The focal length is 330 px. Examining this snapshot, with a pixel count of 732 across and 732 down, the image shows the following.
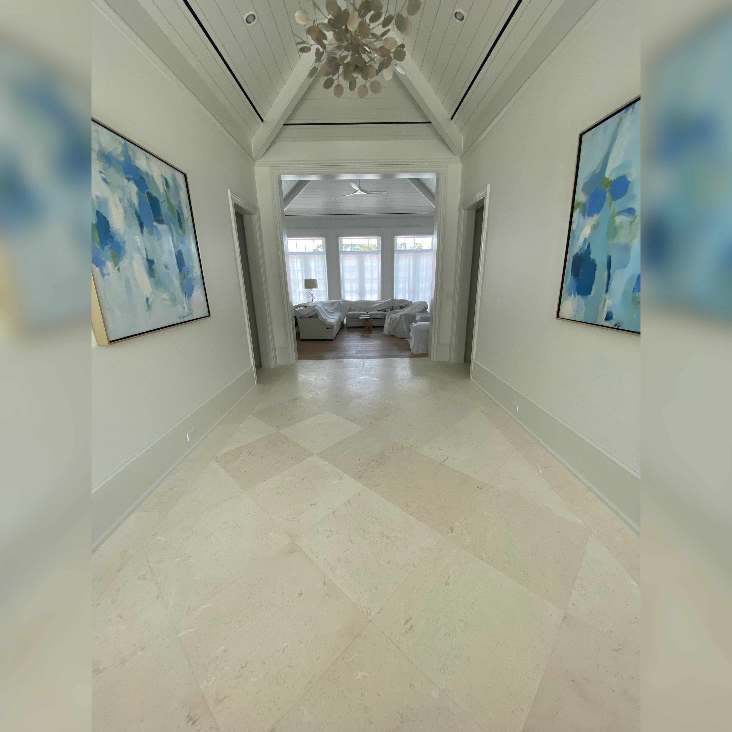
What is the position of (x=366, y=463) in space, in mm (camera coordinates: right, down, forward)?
(2, 616, 2090)

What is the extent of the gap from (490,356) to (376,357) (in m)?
1.96

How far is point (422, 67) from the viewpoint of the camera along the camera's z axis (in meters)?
3.01

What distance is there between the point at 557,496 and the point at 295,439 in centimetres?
168

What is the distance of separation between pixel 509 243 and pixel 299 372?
266 centimetres

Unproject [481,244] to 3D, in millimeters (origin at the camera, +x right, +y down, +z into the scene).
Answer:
(1117, -1173, 3193)

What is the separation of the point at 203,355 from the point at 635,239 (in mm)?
2694

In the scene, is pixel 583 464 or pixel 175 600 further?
pixel 583 464

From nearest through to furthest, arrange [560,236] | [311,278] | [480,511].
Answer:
[480,511]
[560,236]
[311,278]

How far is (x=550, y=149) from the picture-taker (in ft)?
6.84

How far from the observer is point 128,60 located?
176 cm

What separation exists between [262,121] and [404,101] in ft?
4.78

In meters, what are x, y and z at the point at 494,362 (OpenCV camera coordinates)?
(1.18, -0.03, 3.04)

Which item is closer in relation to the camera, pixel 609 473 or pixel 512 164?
pixel 609 473

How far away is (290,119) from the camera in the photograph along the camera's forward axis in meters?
3.49

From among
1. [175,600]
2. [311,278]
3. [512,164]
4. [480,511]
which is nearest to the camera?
[175,600]

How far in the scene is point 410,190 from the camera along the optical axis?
281 inches

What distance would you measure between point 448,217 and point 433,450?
9.60 feet

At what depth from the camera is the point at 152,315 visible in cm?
188

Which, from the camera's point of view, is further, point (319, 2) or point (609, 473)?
point (319, 2)

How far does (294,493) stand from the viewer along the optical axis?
183 cm

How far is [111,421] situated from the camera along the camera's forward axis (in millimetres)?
1611

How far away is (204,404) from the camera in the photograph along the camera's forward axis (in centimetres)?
245
